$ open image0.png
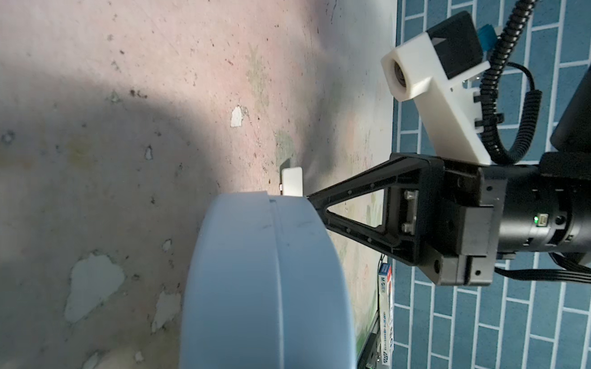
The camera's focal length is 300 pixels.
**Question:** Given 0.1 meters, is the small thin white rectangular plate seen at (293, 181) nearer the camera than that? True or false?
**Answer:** false

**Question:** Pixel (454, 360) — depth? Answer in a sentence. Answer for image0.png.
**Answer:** Pixel (454, 360) sits about 0.705 meters away.

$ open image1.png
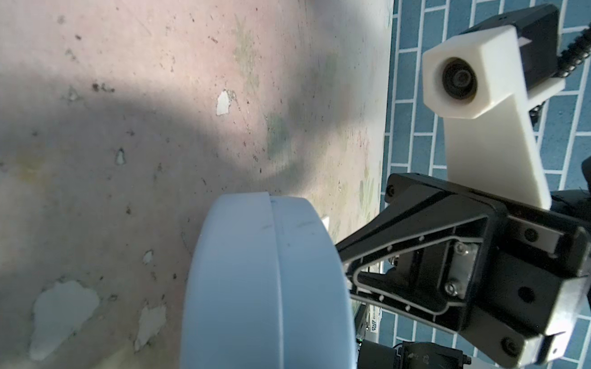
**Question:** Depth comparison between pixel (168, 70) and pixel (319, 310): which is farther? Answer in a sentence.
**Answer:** Pixel (168, 70) sits farther back.

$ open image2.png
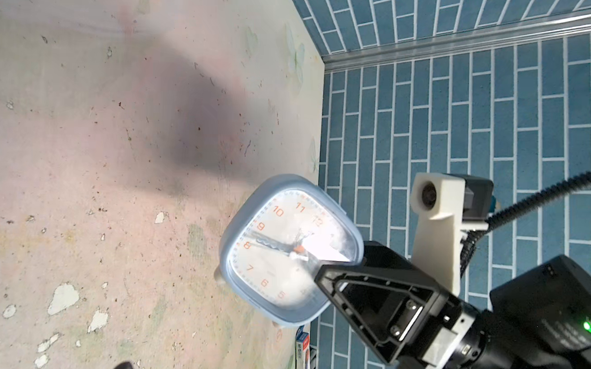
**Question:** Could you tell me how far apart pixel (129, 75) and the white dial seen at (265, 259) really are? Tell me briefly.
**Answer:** ~0.180 meters

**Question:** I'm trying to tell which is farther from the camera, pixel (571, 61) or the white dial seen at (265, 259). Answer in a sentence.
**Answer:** I'd go with pixel (571, 61).

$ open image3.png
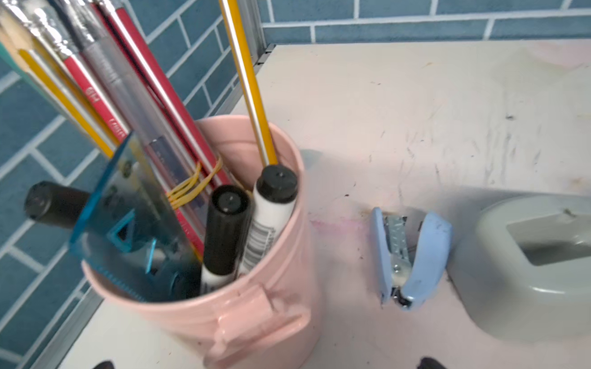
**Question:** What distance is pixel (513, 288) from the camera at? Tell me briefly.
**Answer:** Roughly 0.148 meters from the viewpoint.

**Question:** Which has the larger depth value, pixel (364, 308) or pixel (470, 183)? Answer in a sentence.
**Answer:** My answer is pixel (470, 183).

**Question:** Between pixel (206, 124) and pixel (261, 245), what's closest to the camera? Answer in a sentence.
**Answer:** Pixel (261, 245) is nearer the lens.

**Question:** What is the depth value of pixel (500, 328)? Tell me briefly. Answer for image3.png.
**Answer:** Around 0.167 meters.

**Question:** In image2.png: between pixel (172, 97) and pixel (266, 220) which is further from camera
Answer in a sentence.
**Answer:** It's pixel (172, 97).

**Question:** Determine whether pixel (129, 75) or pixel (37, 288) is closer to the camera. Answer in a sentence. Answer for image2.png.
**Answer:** Pretty sure it's pixel (37, 288).

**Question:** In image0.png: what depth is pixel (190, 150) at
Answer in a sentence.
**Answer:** It's 0.125 meters away.

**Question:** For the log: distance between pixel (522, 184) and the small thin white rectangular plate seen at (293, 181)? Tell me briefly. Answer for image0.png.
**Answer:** Looks like 0.137 meters.

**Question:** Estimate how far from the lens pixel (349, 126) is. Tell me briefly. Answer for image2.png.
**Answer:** 0.812 meters from the camera.

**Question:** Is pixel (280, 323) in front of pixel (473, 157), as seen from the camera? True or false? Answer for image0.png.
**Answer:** true

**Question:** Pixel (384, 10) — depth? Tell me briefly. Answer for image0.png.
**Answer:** Around 0.464 meters.

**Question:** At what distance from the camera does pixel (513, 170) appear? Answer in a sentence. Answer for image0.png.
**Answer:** The camera is 0.194 meters from pixel (513, 170).

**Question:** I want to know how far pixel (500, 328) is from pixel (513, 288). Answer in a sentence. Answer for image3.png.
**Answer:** The distance is about 0.033 meters.

